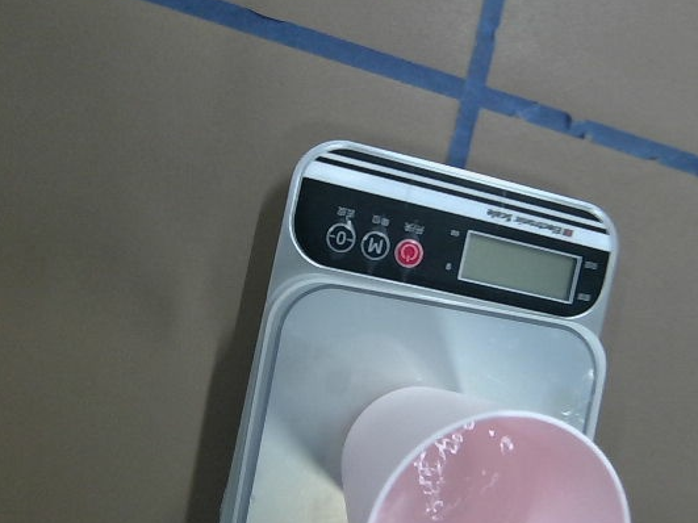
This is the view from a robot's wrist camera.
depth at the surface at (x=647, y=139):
292 millimetres
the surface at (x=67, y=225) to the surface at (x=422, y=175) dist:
144 millimetres
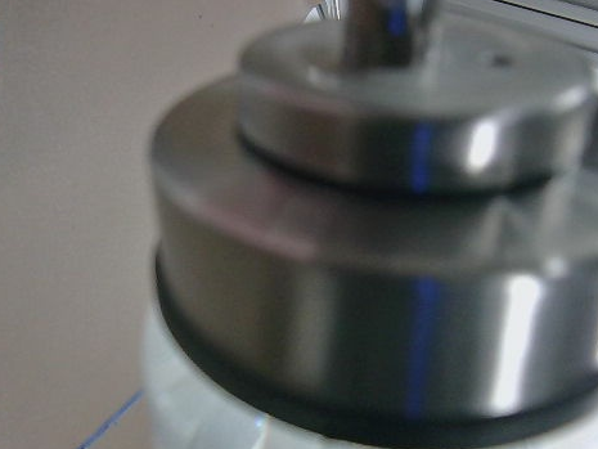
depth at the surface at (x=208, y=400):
269 millimetres
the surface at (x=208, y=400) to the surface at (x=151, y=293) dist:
218 millimetres
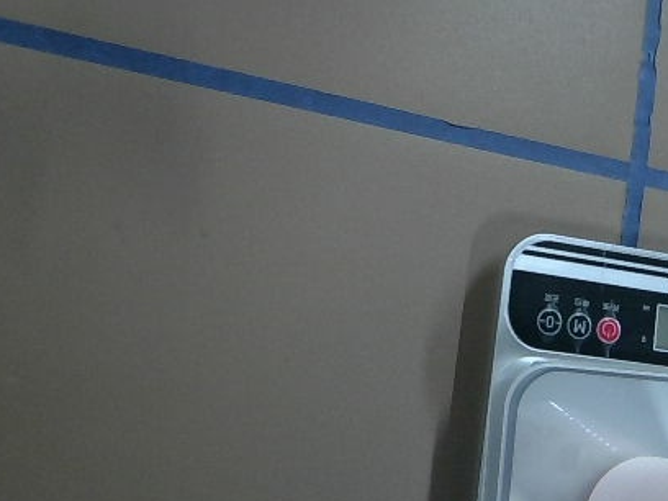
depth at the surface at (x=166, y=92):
328 millimetres
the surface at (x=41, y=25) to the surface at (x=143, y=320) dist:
129 millimetres
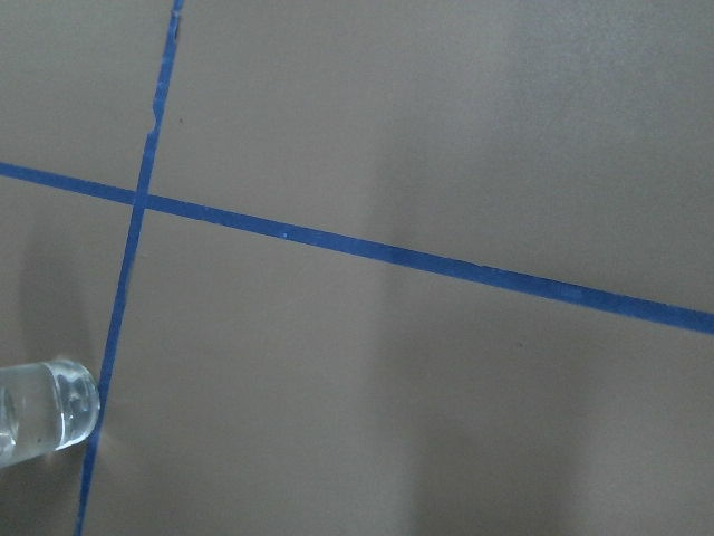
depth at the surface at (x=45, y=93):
383 millimetres
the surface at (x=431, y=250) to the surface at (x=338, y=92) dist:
111 millimetres
